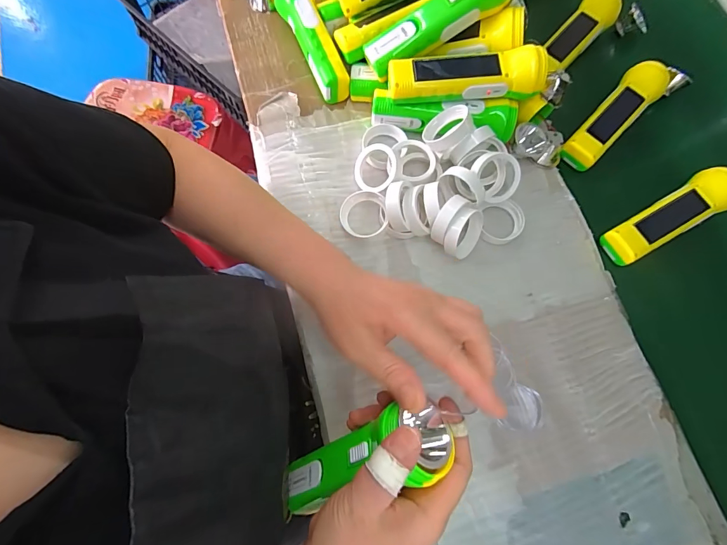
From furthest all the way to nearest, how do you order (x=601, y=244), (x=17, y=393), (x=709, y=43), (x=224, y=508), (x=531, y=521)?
(x=709, y=43), (x=601, y=244), (x=531, y=521), (x=224, y=508), (x=17, y=393)

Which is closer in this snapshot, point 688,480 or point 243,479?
point 243,479

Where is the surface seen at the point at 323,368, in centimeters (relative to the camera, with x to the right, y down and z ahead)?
(-4.0, 9.5, 36.8)

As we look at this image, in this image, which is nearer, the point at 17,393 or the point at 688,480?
the point at 17,393

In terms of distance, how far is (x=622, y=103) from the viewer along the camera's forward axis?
425 millimetres

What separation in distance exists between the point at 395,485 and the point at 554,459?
0.220m

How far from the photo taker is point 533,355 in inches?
14.61

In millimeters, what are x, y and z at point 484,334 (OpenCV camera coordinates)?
(79, 41, 242)

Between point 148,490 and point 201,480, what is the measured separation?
31mm

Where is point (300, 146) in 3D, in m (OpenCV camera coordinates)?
(-0.074, -0.147, 0.433)

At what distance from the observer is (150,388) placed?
174 mm

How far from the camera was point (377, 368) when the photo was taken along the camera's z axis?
240 millimetres

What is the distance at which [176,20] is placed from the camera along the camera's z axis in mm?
1156

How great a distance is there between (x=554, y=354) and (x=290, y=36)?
492 mm

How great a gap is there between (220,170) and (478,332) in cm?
25.5

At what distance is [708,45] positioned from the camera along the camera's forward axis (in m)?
0.522

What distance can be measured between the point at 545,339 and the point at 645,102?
0.304 meters

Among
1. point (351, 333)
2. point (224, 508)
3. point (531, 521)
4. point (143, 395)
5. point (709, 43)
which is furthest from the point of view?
point (709, 43)

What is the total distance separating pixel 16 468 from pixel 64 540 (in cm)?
3.4

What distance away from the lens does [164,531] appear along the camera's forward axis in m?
0.160

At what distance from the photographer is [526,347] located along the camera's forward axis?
0.373 metres

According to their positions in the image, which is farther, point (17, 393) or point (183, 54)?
point (183, 54)

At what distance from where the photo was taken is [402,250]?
40.7cm
